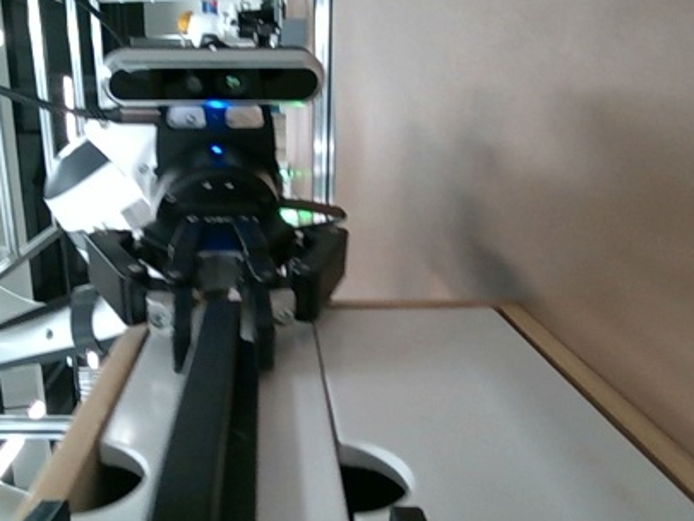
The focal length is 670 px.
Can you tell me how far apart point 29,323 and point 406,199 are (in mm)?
359

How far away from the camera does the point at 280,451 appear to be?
20.6cm

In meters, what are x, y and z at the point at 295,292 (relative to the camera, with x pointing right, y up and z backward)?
(-0.023, -0.014, -0.292)

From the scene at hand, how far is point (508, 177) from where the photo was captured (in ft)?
1.282

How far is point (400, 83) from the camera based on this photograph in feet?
2.258

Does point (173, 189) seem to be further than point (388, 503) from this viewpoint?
Yes

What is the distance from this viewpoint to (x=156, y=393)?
0.238 metres

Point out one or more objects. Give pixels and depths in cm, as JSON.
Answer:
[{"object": "bar", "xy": [203, 455], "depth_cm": 15.9}]

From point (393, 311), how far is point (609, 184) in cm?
11.3

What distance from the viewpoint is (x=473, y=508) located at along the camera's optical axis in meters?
0.184

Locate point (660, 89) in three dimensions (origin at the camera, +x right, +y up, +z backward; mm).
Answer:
(109, 59, -245)

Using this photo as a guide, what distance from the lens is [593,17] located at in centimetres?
29.3

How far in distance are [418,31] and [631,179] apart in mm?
383

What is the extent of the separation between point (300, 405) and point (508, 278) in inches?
7.63

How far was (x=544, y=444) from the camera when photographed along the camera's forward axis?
0.711 feet

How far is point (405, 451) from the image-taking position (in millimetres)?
210

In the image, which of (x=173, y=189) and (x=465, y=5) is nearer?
(x=173, y=189)

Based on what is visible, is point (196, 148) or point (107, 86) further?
point (196, 148)
